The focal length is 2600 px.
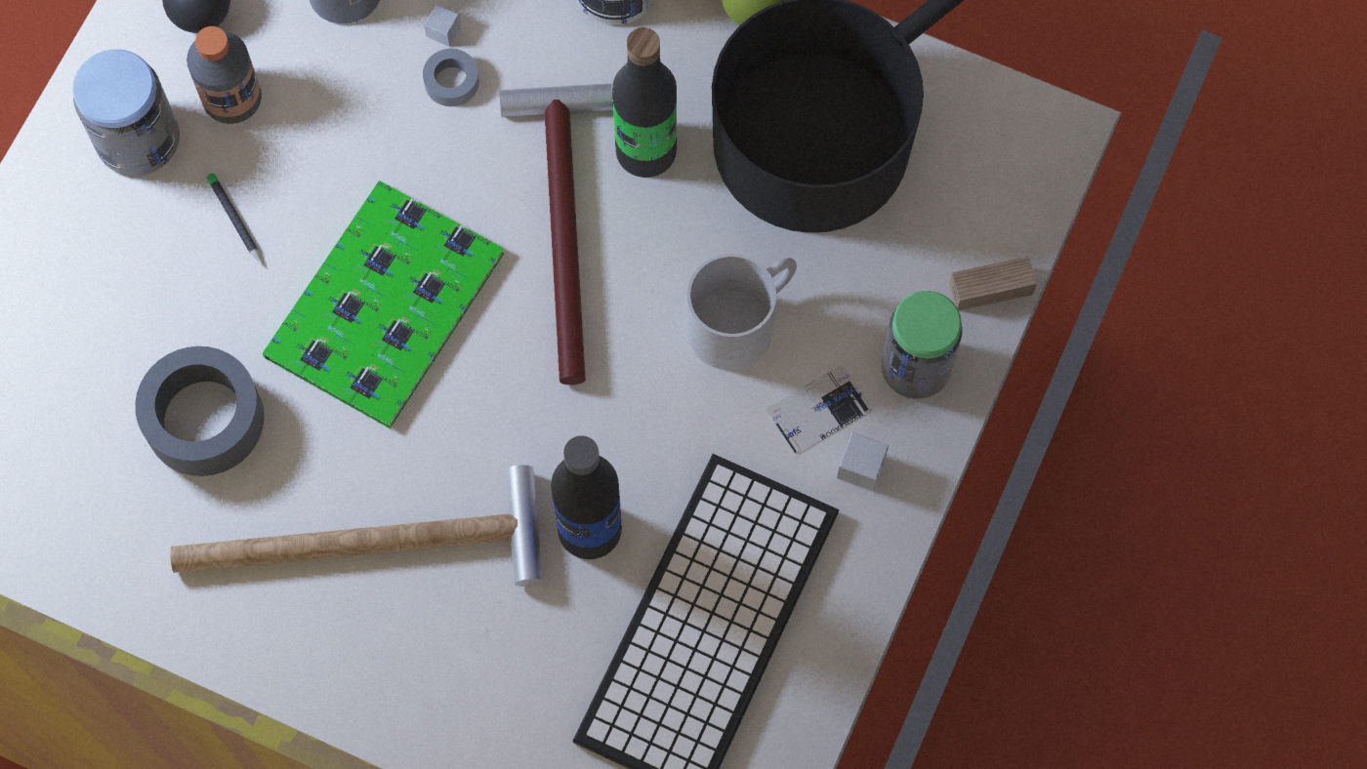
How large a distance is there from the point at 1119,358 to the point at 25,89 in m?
1.394

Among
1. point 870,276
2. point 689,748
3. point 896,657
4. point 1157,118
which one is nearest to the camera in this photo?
point 689,748

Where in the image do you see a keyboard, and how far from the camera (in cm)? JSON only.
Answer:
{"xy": [707, 623], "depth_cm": 237.7}

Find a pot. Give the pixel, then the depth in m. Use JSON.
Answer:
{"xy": [818, 110], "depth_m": 2.560}

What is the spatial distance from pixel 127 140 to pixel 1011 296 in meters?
0.854

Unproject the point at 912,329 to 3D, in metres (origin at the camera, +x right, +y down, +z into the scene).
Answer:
(0.208, -0.050, 2.356)

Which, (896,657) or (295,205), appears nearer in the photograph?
(295,205)

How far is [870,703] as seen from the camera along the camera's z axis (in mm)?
2987

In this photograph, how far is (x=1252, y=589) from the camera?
3033 mm

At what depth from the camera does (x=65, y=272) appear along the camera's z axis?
2.505m

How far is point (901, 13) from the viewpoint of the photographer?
3282 millimetres

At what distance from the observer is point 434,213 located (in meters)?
2.512

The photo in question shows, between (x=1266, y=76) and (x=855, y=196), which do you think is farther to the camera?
(x=1266, y=76)

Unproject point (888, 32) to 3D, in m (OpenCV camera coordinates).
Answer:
(0.195, -0.336, 2.478)

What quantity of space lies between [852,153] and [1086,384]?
693 millimetres

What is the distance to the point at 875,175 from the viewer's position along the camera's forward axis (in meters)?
2.422

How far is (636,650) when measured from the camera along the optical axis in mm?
2365

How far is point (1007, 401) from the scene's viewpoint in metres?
3.110

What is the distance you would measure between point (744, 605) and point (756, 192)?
0.396 meters
